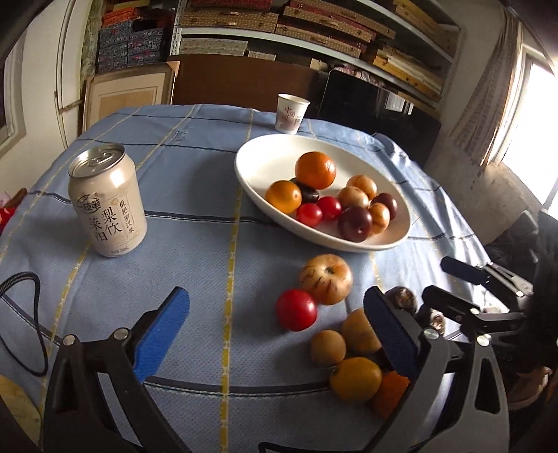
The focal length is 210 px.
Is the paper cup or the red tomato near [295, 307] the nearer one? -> the red tomato
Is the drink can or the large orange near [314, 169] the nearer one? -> the drink can
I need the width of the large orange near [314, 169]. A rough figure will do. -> ~47 mm
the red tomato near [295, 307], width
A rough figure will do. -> ~30 mm
